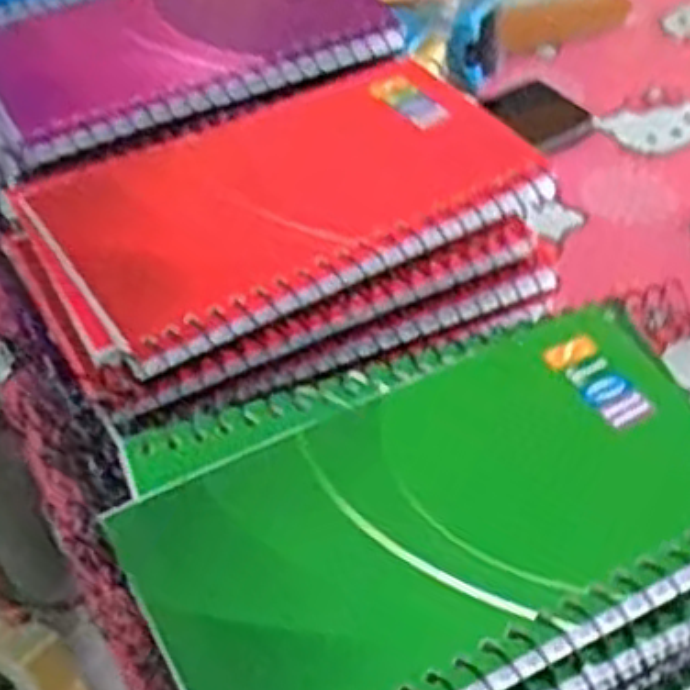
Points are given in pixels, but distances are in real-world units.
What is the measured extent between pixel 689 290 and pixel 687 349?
0.054 m

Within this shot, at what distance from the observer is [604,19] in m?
0.990

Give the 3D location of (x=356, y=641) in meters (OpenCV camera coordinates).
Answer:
(0.002, 0.064, 0.252)

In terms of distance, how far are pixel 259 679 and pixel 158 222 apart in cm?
16.1

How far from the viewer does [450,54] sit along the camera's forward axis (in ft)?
2.969

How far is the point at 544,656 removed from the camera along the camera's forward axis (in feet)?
0.757

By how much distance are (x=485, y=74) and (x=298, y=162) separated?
58.4cm

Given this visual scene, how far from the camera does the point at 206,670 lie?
0.241 m

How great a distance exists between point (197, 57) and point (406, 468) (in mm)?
194

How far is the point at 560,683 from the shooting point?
0.237 m

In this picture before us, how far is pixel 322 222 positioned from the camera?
0.363 meters

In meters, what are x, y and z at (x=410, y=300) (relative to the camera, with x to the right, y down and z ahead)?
(0.019, -0.012, 0.340)

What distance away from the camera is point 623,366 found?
0.935ft

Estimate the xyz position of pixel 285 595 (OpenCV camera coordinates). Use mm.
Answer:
(-13, 54, 255)

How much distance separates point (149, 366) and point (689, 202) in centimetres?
57.5

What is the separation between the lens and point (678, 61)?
94.3cm

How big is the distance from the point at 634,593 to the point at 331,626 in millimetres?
65

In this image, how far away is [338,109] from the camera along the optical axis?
1.254 ft
